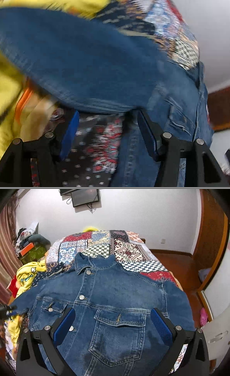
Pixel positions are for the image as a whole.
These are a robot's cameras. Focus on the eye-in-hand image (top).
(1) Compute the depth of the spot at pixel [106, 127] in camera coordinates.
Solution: 16.6 centimetres
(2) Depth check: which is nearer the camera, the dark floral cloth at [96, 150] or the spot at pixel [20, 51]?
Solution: the spot at pixel [20, 51]
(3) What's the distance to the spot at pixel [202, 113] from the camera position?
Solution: 31.2 centimetres
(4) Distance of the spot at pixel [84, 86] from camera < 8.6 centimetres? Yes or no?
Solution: no
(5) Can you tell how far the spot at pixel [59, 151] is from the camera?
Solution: 6.2 centimetres
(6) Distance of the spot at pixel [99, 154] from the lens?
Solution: 15.2 centimetres
